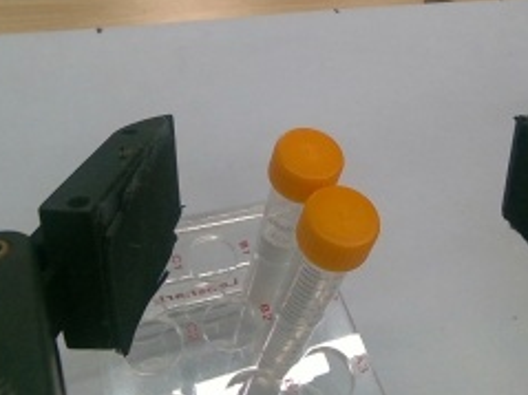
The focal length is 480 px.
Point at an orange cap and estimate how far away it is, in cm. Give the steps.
Pixel: (336, 226)
Endpoints: (318, 266), (354, 193)
Apparent size = √((354 - 318)² + (266 - 193)²) = 81 px
Physical size ≈ 2.2 cm
Depth = focal length × physical size / apparent size = 480 × 2.2 / 81 = 13.0 cm
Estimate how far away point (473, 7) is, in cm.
47.5
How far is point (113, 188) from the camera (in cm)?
6.8
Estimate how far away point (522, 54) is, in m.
0.432
